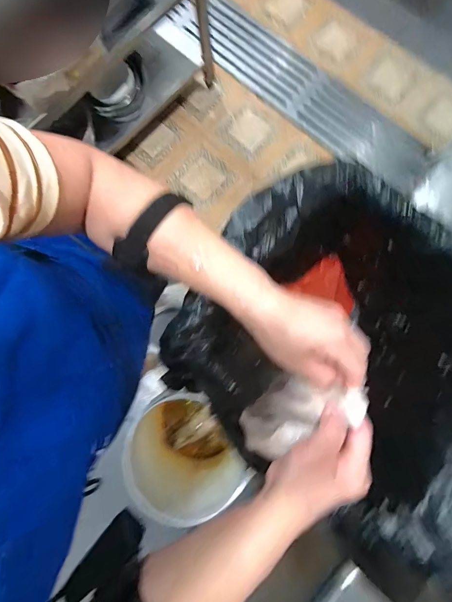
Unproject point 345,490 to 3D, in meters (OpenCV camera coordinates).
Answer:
(0.103, 0.155, 0.298)

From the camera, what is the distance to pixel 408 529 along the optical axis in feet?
1.631

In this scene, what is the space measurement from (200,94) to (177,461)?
1.484m

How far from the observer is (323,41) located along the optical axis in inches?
51.98

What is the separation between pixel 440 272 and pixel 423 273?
3.3 centimetres

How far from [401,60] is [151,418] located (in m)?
1.802

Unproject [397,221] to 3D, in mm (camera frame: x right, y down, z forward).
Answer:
(306, -151, 534)

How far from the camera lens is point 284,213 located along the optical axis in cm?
50.5

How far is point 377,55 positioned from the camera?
1256 mm

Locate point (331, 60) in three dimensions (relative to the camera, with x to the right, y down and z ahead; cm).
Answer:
(52.3, -119.2, 134.7)

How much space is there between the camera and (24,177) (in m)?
0.213

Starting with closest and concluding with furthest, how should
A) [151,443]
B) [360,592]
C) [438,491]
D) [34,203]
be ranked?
[34,203], [360,592], [438,491], [151,443]

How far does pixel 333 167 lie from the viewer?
0.511 metres

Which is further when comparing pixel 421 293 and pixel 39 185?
pixel 421 293

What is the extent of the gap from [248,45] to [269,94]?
27.3cm

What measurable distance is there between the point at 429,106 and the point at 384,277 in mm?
1157

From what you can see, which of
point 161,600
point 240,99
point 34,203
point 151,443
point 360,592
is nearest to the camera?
point 34,203

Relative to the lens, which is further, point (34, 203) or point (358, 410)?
point (358, 410)

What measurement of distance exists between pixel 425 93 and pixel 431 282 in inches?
47.01

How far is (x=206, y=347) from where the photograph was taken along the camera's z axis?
0.516 m

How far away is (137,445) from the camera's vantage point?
115.8 cm

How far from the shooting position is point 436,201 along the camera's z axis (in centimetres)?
65.1

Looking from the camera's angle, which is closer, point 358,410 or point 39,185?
point 39,185
